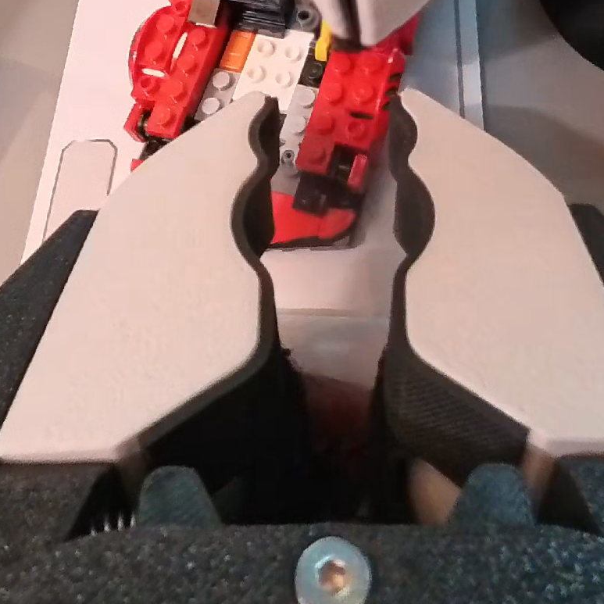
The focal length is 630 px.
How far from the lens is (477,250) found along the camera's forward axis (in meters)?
0.086

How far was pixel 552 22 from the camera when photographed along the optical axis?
16.2 centimetres

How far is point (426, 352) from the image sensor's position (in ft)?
0.247

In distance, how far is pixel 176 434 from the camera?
72 mm

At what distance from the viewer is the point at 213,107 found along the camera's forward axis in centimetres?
16.0

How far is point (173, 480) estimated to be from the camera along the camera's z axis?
0.219 feet

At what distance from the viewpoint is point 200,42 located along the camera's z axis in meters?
0.156

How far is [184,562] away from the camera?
59 millimetres

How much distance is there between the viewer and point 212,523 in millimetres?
64
